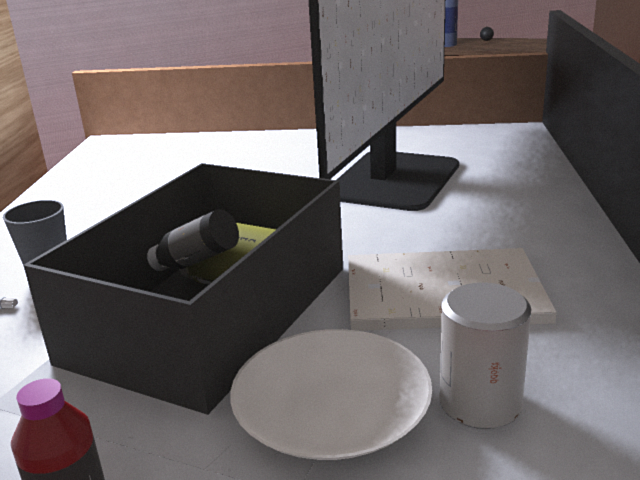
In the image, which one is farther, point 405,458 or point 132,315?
point 132,315

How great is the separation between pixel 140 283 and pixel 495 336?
0.450 m

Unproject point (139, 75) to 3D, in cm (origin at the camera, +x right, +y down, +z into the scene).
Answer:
(-36.0, -32.9, 139.9)

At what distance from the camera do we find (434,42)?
1226mm

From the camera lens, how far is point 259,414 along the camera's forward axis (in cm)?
62.9

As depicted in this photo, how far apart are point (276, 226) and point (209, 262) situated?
12.4cm

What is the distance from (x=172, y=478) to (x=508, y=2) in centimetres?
419.1

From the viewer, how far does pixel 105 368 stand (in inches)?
27.28

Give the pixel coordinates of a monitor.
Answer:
(373, 93)

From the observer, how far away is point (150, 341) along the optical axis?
0.643 metres

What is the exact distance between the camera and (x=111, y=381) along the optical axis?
27.47 inches

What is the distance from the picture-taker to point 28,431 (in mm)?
490

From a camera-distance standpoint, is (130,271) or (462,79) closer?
(130,271)

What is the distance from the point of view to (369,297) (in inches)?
31.28

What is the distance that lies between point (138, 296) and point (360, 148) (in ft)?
1.488

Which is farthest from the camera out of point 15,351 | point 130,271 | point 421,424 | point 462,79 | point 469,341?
point 462,79

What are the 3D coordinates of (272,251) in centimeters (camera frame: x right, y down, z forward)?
(-4.8, 1.2, 71.3)

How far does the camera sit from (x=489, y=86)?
135.5 centimetres

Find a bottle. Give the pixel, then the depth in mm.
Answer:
(53, 436), 491 mm
